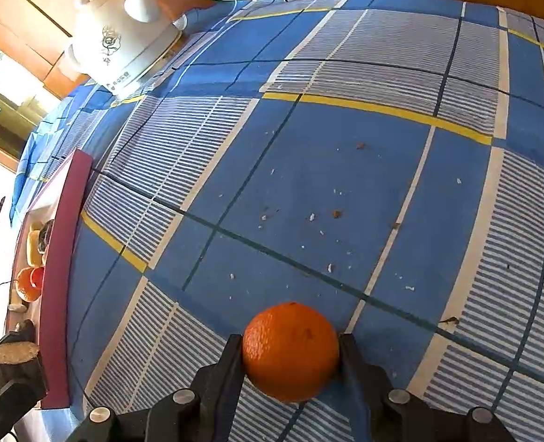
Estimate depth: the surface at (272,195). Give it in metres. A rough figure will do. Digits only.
0.17
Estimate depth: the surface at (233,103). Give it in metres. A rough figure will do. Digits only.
0.22
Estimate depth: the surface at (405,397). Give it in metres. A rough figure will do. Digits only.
0.07
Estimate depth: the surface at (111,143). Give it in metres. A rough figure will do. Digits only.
0.31
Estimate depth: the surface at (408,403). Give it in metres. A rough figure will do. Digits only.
0.06
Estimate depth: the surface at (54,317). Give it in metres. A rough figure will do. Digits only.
0.20
